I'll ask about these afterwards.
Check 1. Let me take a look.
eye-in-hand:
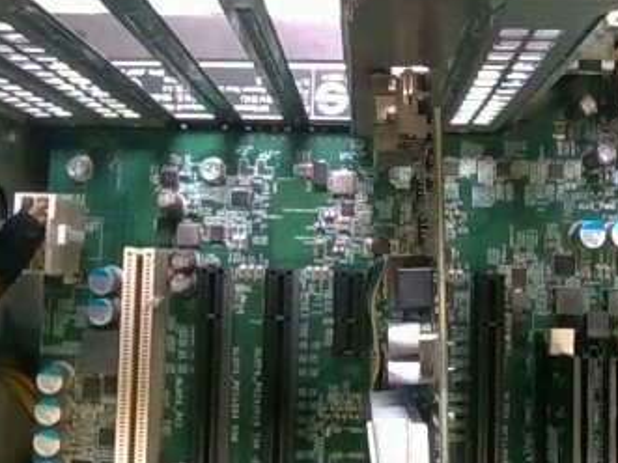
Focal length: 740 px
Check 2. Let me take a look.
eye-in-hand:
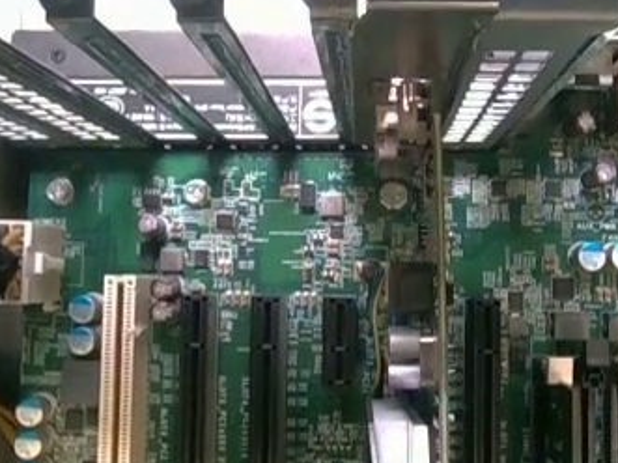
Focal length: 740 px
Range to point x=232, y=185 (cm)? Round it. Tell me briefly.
Around 22 cm.

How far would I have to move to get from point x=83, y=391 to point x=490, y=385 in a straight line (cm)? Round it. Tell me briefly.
Approximately 12 cm.

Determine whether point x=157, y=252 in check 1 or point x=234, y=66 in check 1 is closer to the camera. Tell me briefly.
Closer: point x=234, y=66 in check 1

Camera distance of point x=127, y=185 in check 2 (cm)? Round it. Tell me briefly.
Close to 22 cm.

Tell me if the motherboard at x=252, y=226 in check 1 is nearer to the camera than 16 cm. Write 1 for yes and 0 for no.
0

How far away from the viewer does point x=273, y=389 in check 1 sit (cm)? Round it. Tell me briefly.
Close to 22 cm.

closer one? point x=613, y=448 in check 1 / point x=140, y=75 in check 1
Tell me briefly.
Point x=140, y=75 in check 1 is closest.

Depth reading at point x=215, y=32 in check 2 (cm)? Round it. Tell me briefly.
Estimated at 12 cm.

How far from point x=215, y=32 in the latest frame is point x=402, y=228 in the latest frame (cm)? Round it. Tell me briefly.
Best guess: 11 cm.

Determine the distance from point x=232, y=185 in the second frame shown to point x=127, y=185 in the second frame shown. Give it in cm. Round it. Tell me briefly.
3 cm

